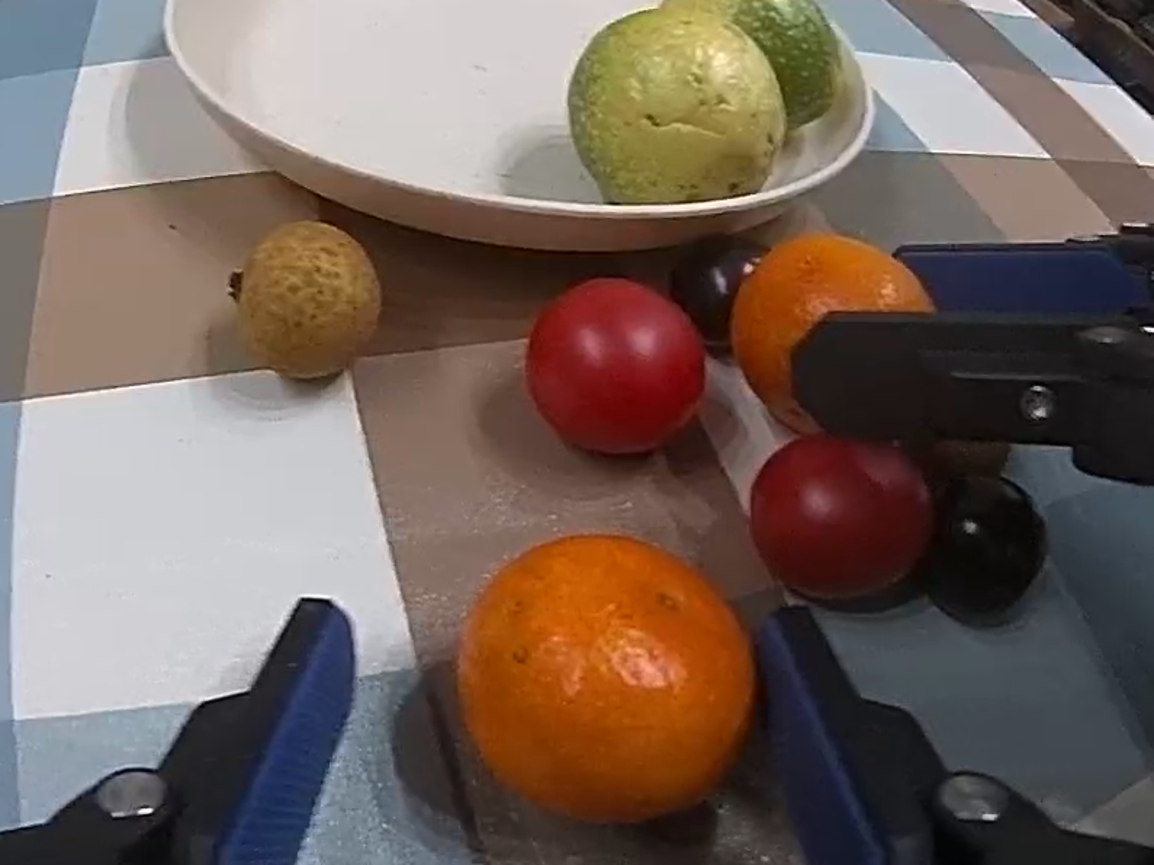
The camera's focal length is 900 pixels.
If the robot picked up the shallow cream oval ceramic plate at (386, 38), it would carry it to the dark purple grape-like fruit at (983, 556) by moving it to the right in the frame.
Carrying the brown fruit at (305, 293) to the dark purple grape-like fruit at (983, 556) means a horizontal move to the right in the frame.
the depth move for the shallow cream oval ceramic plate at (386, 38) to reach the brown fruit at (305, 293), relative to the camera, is closer
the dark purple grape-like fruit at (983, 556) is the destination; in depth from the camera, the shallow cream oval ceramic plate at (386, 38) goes closer
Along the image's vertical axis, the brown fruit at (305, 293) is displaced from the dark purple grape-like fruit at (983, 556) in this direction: up.
